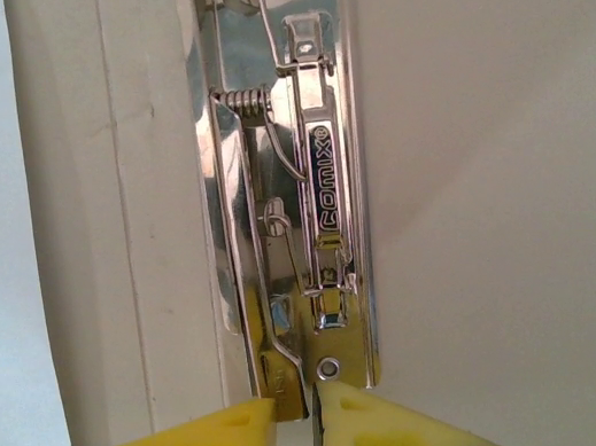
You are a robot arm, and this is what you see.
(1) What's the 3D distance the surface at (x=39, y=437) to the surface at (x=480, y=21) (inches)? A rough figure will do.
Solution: 6 in
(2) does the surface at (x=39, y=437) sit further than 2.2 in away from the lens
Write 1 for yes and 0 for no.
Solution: 1
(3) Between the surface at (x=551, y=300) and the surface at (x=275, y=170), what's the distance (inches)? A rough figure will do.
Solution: 3 in
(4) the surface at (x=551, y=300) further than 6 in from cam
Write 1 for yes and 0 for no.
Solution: 0
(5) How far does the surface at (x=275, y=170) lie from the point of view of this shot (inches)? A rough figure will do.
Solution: 4 in
